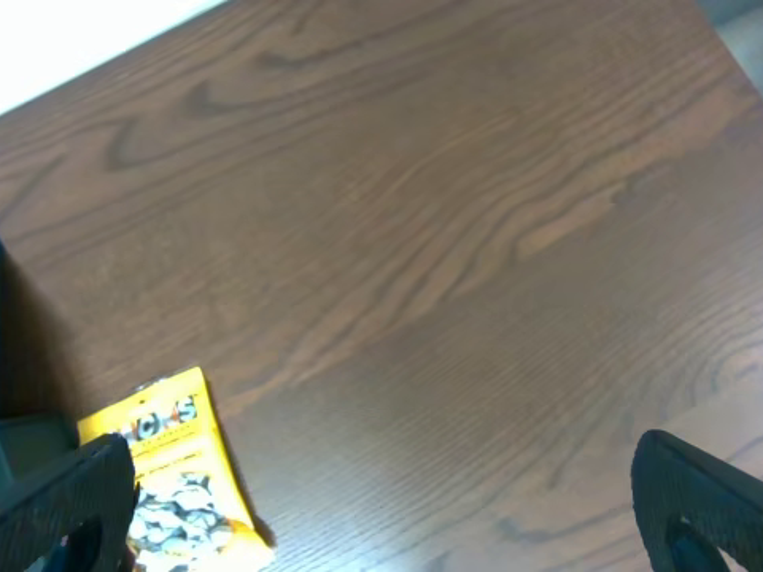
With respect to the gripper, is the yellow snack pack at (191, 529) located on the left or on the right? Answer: The answer is left.
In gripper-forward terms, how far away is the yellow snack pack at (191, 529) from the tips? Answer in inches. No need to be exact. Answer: Something like 8 in.
